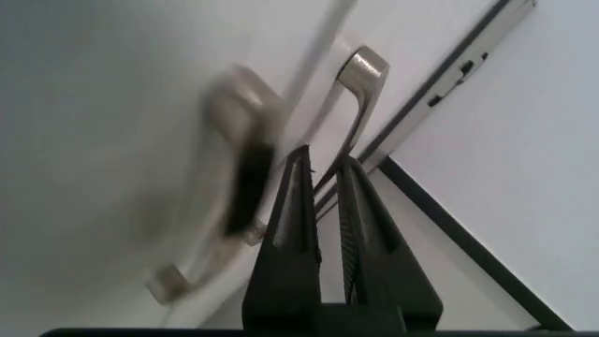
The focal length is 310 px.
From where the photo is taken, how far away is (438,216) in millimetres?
817
